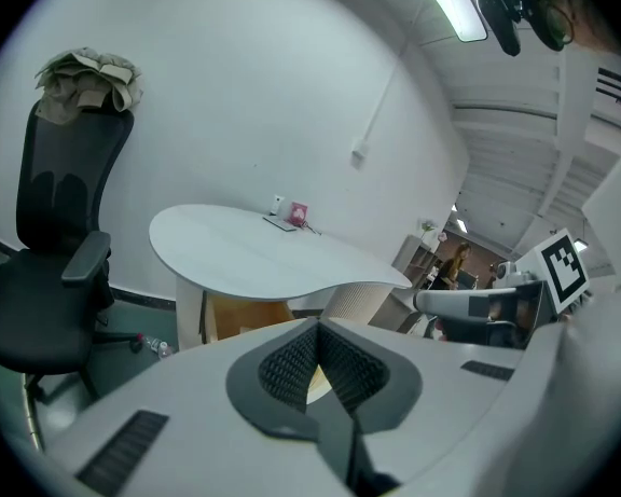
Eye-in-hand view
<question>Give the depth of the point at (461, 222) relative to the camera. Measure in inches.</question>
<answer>144.0 inches</answer>
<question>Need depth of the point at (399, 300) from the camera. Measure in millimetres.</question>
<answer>1452 millimetres</answer>
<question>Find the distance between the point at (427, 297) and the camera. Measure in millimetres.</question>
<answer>150 millimetres</answer>
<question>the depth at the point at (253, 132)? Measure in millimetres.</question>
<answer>617 millimetres</answer>
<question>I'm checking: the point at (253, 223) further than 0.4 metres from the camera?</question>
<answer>yes</answer>
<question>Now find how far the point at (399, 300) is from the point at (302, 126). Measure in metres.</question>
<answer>1.640 metres</answer>
